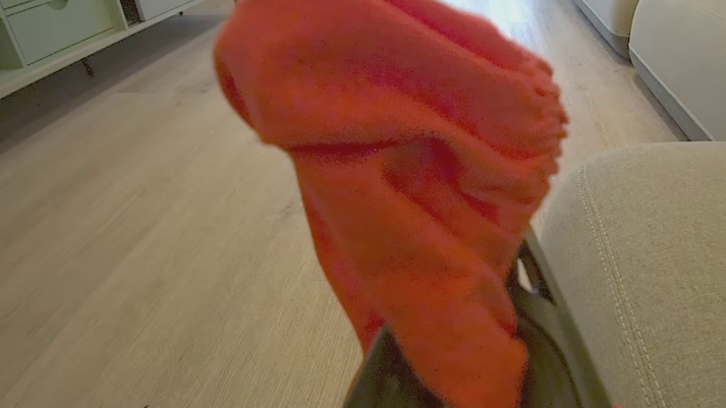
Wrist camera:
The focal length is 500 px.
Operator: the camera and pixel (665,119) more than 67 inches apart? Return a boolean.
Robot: false
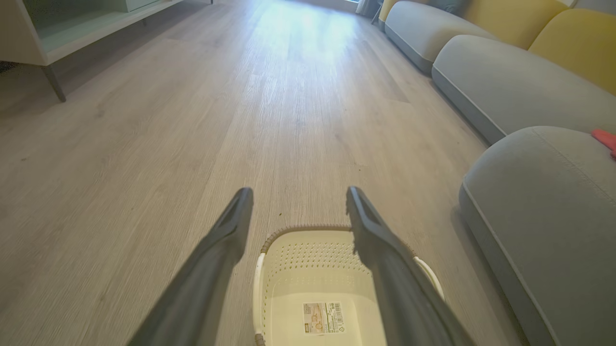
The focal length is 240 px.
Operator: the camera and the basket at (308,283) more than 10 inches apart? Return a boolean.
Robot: true
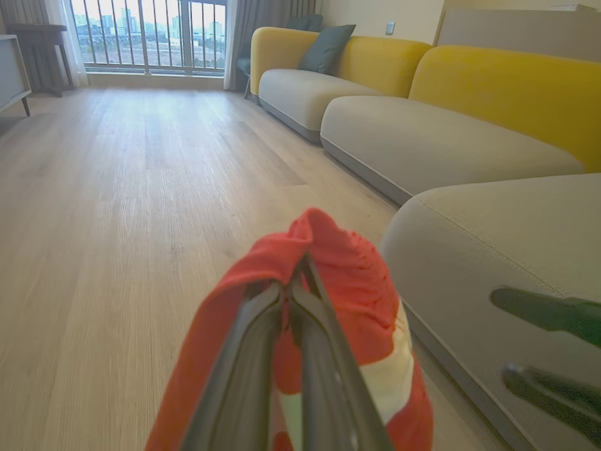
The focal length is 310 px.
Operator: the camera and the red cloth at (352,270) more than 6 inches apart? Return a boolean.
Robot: false
